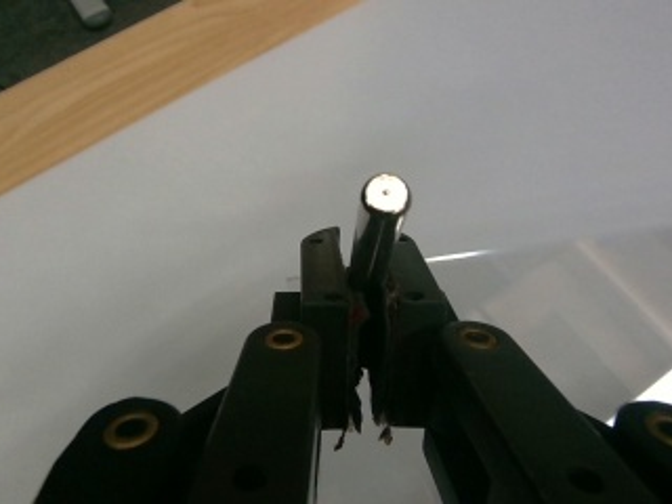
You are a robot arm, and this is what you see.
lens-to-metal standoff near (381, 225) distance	7.8 cm
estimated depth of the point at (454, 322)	7.9 cm
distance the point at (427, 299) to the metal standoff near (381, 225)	1.6 cm
